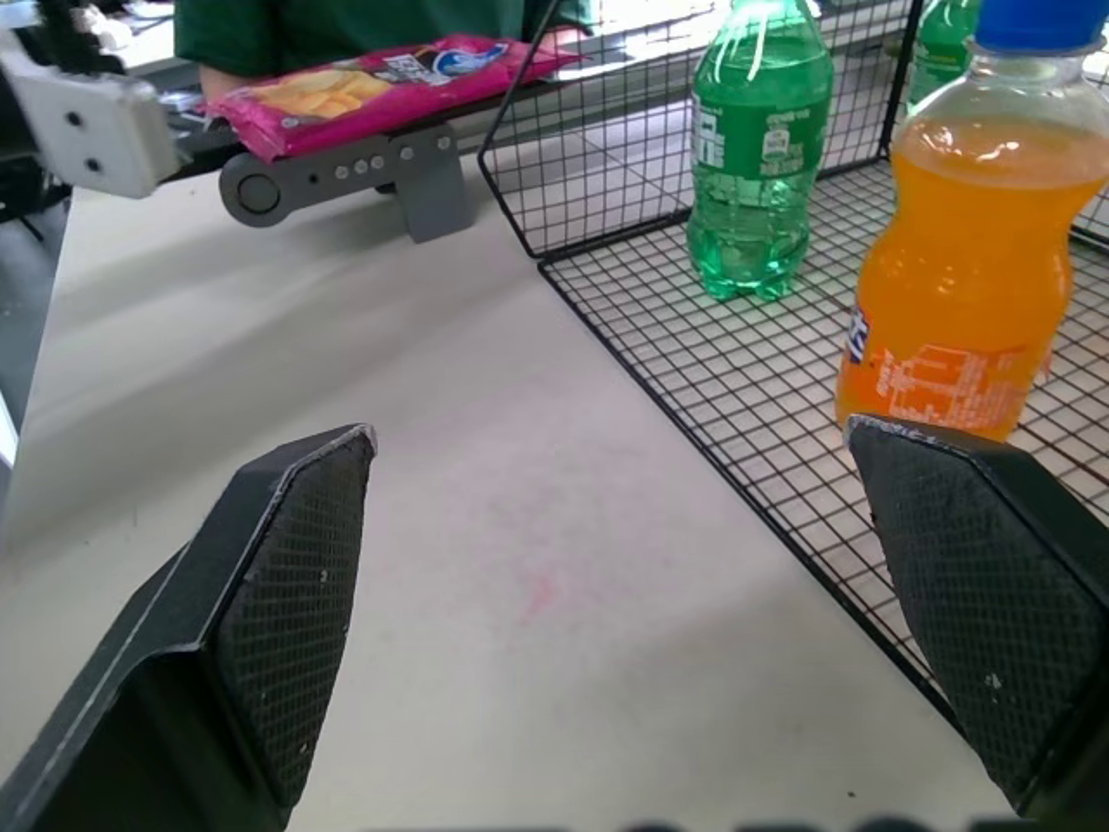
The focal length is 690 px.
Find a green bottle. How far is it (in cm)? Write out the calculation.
Pixel: (765, 73)
Opposite edges: (694, 146), (820, 152)
Size in the image = sqrt((820 - 694)**2 + (152 - 146)**2) = 126 px
True size ~ 6.2 cm
Depth = focal length * true size / size in the image = 690 * 6.2 / 126 = 34.0 cm
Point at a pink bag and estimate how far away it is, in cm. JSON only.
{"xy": [321, 108], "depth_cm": 40.2}
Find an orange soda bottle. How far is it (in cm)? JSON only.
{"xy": [1002, 151], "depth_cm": 18.7}
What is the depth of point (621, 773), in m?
0.20
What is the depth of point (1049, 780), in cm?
6.4
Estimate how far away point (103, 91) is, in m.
0.27
